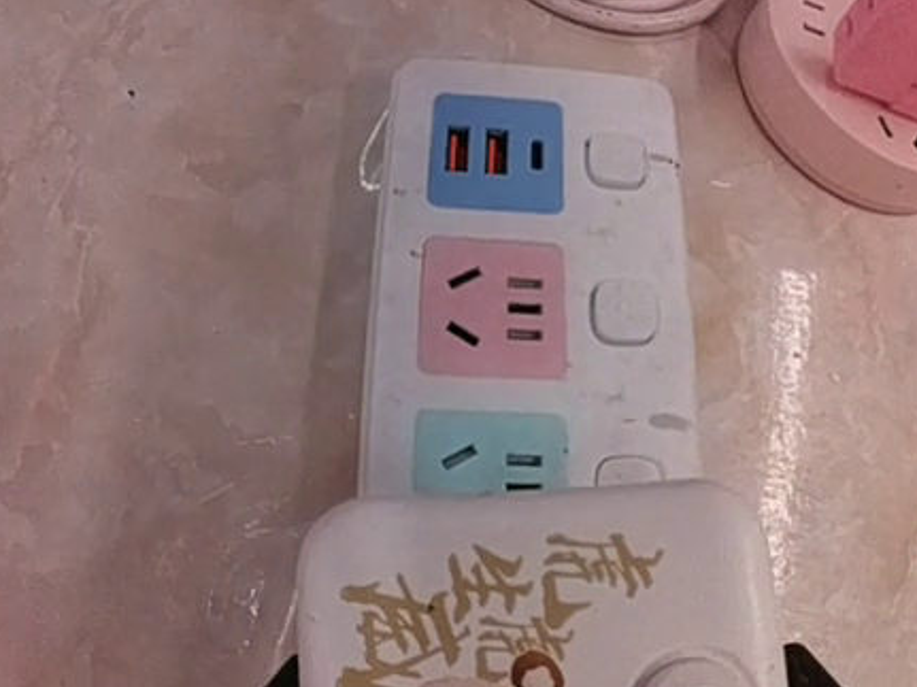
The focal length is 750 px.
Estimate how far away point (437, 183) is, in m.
0.18
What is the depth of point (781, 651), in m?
0.08
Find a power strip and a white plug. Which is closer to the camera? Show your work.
Power strip: at (675, 381), depth ≈ 17.4 cm
White plug: at (547, 658), depth ≈ 7.3 cm
Depths: 7.3 < 17.4
Closer: white plug
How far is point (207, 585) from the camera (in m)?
0.17
